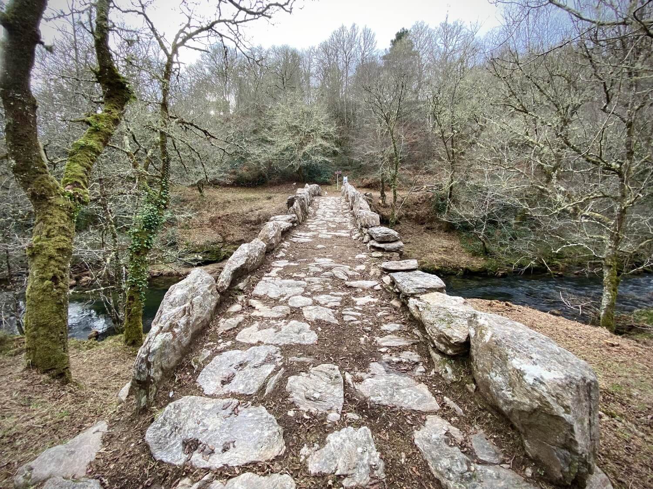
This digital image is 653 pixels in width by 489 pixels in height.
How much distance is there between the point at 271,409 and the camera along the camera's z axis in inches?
68.4

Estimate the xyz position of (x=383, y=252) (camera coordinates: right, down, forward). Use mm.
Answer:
(1088, 149, 4789)

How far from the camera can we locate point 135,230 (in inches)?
193

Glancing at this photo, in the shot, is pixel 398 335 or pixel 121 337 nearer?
pixel 398 335

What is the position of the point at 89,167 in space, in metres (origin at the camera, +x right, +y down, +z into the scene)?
(-3.23, -1.05, 3.44)

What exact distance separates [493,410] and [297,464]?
1270 millimetres

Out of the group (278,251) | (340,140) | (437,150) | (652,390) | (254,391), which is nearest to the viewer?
(254,391)

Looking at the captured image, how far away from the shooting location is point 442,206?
13727 millimetres

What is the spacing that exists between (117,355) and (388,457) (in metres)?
5.52

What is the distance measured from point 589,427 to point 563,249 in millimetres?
13372

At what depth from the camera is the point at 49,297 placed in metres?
2.72

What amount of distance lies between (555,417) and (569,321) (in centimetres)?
526

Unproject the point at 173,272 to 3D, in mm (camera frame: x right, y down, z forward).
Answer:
(-6172, 1145, 10195)

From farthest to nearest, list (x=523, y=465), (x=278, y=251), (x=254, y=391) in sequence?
(x=278, y=251) > (x=254, y=391) > (x=523, y=465)

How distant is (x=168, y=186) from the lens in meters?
5.88

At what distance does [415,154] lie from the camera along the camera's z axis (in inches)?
651

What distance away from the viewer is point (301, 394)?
185cm

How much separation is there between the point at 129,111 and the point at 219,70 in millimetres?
2533

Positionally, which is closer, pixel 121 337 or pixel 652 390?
pixel 652 390

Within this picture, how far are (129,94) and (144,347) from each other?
4.30 metres

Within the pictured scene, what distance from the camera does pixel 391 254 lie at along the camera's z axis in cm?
470

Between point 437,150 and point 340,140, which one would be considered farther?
point 340,140

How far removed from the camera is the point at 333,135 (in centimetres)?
1914
